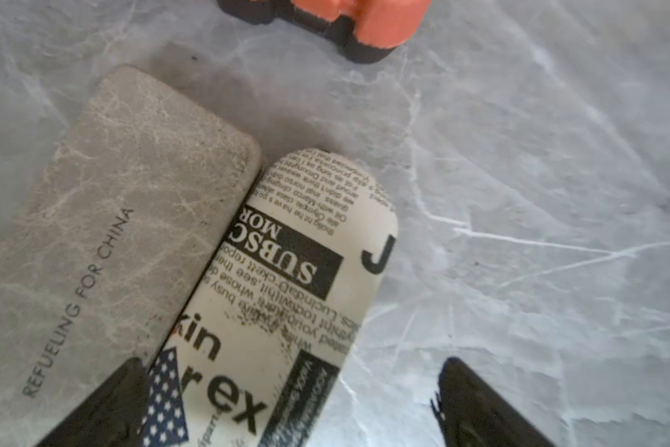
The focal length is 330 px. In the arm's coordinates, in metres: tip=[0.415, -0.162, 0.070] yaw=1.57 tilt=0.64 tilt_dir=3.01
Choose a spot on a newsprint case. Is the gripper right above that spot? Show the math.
Newsprint case: at (282, 267)
Where the gripper would land: (287, 360)
Error right in the picture ≈ -0.002 m
Error up in the picture ≈ 0.029 m
Picture right, in the arm's axes = (cos(yaw), sin(yaw)) = (cos(1.57), sin(1.57)) = (0.001, 1.000)
Picture up, in the arm's axes = (-sin(yaw), cos(yaw)) = (-1.000, 0.001)
Move = error right × picture right + error up × picture up = -0.002 × (0.001, 1.000) + 0.029 × (-1.000, 0.001) = (-0.029, -0.002) m
Target = tip + move = (0.415, -0.162) + (-0.029, -0.002) = (0.386, -0.164) m
Distance to move = √((-0.029)² + (-0.002)²) = 0.029 m
Lined up (within 0.02 m)? 0.029 ≥ 0.02, so no
